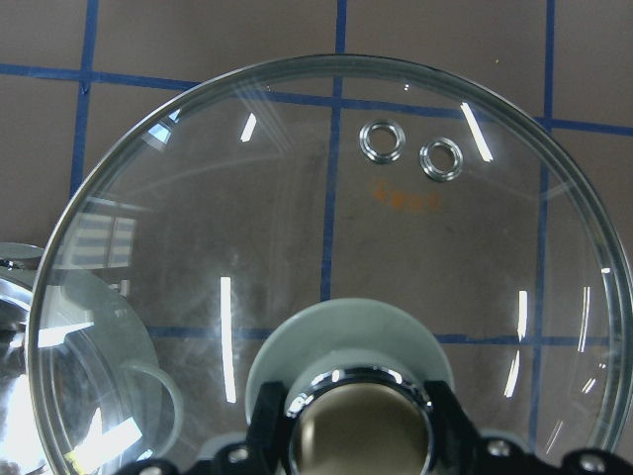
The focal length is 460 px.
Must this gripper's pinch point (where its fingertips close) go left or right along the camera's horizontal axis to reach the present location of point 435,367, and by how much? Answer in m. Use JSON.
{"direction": "right", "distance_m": 0.027}

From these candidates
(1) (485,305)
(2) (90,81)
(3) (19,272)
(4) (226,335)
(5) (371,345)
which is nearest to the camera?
(5) (371,345)

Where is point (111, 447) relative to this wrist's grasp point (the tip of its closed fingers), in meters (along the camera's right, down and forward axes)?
(-0.100, 0.030, 0.033)

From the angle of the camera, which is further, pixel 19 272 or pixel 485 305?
pixel 485 305

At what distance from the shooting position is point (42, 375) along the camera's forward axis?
178mm

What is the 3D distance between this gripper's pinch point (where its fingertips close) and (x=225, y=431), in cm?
9.8

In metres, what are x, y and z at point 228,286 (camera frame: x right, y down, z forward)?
(-0.049, 0.027, 0.239)

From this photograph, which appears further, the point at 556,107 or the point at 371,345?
the point at 556,107

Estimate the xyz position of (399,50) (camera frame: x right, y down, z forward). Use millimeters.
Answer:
(80, -192, 478)

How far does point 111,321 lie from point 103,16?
360 mm

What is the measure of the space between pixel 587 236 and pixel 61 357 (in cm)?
22.4

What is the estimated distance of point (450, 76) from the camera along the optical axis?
0.658 ft

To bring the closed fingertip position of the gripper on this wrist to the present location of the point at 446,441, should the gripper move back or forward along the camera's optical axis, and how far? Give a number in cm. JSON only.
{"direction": "back", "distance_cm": 2.9}

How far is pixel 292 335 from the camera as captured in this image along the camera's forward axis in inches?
5.89

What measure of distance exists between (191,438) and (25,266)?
0.674ft

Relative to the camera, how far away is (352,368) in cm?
13.5

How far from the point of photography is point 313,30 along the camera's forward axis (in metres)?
0.464

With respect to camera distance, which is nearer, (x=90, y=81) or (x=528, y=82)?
(x=90, y=81)

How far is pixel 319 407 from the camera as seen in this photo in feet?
0.419

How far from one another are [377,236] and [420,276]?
0.062m

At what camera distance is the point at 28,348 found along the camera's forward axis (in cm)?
17.5

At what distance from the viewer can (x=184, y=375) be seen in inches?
8.78

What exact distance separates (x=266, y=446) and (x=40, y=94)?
1.429 ft

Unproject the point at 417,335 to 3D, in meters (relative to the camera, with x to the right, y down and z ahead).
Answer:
(0.032, 0.034, 0.152)

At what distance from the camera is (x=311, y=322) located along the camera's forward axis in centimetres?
15.0

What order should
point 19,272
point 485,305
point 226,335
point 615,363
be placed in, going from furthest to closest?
point 485,305 → point 19,272 → point 226,335 → point 615,363

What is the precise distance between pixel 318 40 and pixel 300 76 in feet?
0.980
